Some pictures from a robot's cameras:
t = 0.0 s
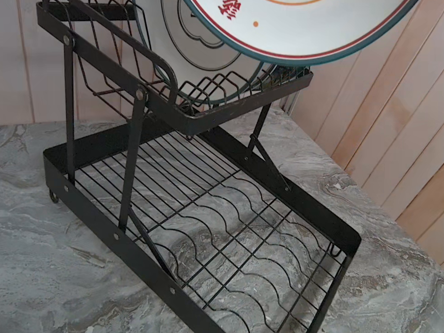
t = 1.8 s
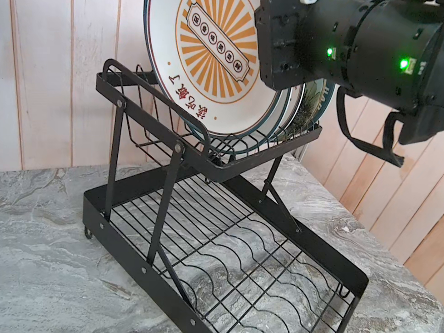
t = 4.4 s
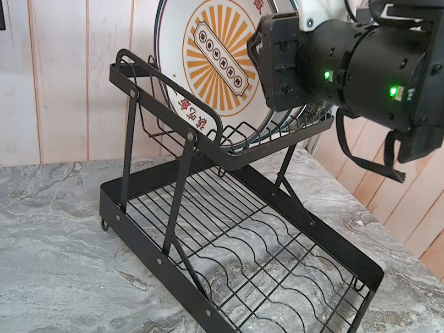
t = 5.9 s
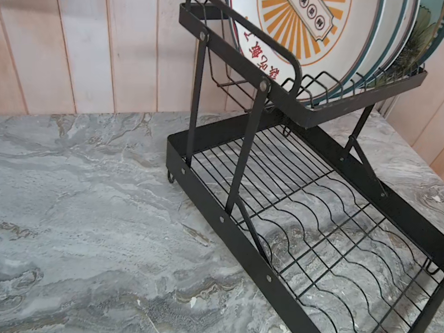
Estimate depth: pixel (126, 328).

Roughly 35.6 cm

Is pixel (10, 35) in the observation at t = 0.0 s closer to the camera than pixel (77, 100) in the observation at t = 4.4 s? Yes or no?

Yes

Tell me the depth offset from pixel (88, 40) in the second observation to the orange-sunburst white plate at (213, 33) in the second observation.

Roughly -21.3 cm

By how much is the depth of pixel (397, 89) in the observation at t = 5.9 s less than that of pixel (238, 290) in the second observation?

12.6 cm

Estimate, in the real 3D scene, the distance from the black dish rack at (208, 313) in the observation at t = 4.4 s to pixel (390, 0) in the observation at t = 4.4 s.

Roughly 35.2 cm

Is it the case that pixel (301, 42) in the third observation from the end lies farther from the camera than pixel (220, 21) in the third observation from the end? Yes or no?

No

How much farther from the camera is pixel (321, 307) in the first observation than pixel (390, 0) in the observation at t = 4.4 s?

23.8 cm

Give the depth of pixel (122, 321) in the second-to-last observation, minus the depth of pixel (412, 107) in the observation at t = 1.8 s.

25.5 cm

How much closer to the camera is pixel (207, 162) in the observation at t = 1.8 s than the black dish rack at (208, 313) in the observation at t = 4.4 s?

6.5 cm

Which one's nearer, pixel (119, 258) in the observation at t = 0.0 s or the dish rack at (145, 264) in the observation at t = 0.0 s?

The dish rack at (145, 264) in the observation at t = 0.0 s

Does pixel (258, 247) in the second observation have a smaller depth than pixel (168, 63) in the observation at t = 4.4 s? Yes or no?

No

